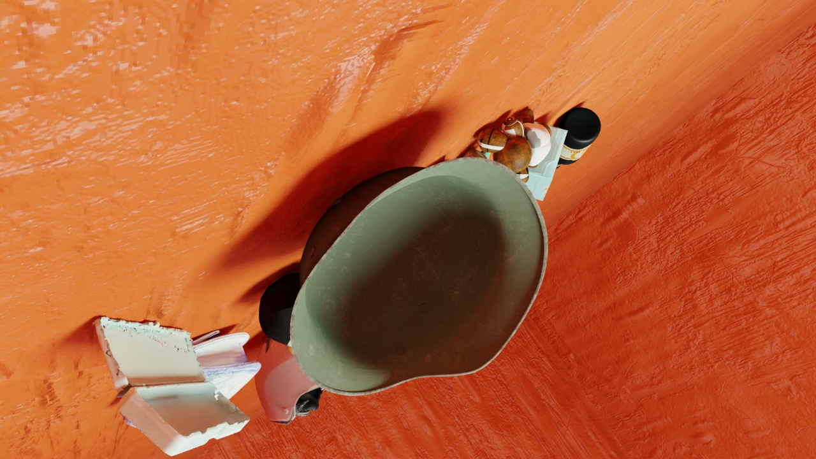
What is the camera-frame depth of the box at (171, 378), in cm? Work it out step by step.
Opposite edges: (104, 317), (195, 448)
Physical size across the line of sight ≈ 15.6 cm
Size in pixels = √((195 - 104)² + (448 - 317)²) = 160 px
Focal length ≈ 580 px
Depth = focal length · physical size / size in pixels = 580 · 15.6 / 160 = 56.5 cm
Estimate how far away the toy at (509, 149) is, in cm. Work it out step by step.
Opposite edges: (530, 109), (488, 159)
Physical size across the line of sight ≈ 8.1 cm
Size in pixels = √((530 - 488)² + (159 - 109)²) = 65 px
Depth = focal length · physical size / size in pixels = 580 · 8.1 / 65 = 72.3 cm
